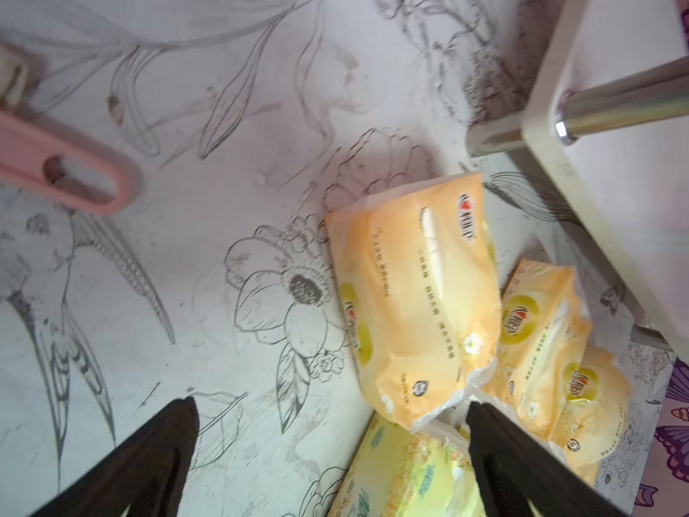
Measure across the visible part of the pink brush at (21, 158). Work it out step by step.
Real size ≈ 2.2 cm
Edges: (9, 182), (37, 127)
Apparent size = √((37 - 9)² + (182 - 127)²) = 62 px
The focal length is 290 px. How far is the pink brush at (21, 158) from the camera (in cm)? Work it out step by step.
Distance from the camera = focal length · real size / apparent size = 290 · 2.2 / 62 = 10.3 cm
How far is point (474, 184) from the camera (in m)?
0.177
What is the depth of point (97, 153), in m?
0.126
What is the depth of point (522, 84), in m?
0.264
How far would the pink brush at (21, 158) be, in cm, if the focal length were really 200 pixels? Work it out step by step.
Distance from the camera = focal length · real size / apparent size = 200 · 2.2 / 62 = 7.1 cm
